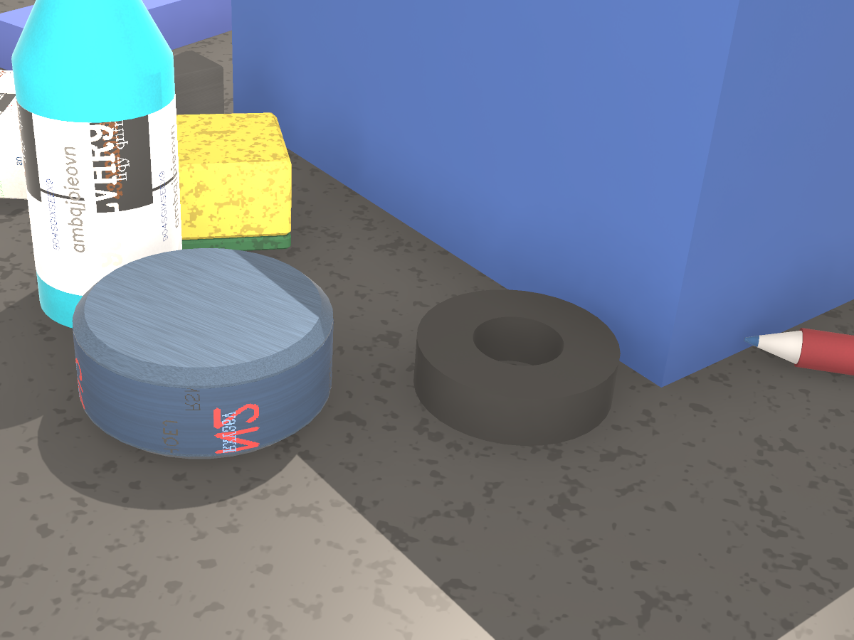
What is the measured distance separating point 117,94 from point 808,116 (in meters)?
0.235

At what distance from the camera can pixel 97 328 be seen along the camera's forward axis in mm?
381

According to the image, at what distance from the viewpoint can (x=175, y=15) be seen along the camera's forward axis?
0.701 metres

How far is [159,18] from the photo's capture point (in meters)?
0.691

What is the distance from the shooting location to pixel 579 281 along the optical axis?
0.455m

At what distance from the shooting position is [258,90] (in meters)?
0.604

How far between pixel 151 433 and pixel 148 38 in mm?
134

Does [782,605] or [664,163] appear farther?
[664,163]

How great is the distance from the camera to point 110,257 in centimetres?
42.9

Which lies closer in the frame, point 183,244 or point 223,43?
point 183,244

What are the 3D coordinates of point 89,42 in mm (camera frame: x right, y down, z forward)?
(-110, -91, 394)

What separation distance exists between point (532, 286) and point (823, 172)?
117 millimetres

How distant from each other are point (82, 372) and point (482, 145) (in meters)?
0.183

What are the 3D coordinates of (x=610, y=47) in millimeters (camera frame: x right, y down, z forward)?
(62, -93, 410)

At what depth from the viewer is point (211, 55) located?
2.315 feet

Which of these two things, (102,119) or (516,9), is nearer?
(102,119)

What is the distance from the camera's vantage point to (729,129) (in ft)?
1.281

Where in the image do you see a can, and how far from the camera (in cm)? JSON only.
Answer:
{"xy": [203, 352], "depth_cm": 37.3}
